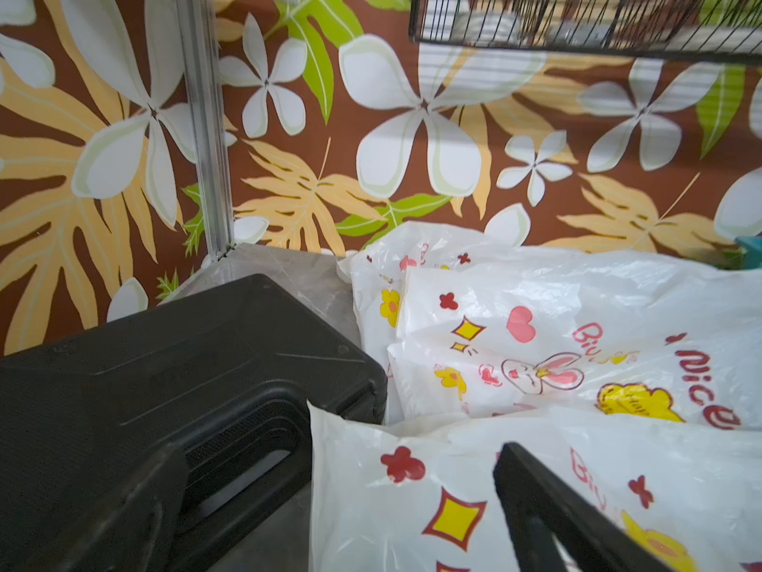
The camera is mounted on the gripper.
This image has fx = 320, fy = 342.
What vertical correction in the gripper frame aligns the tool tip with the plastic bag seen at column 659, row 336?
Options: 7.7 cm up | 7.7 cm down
7.7 cm down
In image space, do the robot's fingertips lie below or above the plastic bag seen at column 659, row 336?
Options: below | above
below
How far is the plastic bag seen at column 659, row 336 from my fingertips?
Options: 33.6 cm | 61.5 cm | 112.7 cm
33.6 cm
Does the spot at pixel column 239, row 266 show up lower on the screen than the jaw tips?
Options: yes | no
no
